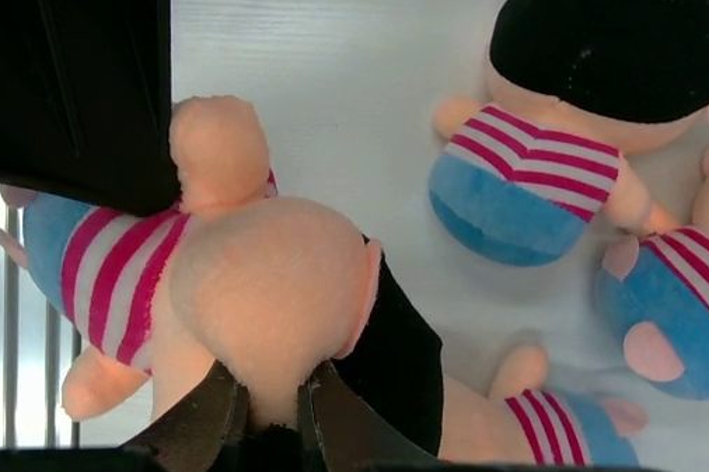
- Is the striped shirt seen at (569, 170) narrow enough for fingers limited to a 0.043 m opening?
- yes
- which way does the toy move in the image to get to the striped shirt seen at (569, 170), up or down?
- down
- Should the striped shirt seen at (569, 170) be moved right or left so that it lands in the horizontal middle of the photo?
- left
